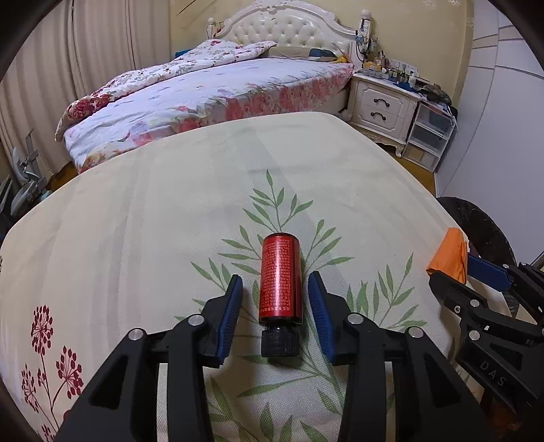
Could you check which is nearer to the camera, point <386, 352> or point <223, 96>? Point <386, 352>, it seems.
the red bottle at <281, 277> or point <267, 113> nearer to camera The red bottle at <281, 277>, it seems.
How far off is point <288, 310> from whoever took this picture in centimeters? Around 9.8 centimeters.
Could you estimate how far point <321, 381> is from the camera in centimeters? Roughly 8.9 centimeters from the viewpoint.
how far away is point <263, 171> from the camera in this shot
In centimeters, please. Close to 20.0 centimeters.
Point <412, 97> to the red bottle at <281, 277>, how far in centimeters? Around 162.7 centimeters, point to point.
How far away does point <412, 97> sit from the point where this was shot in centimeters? About 100.8 centimeters from the camera.
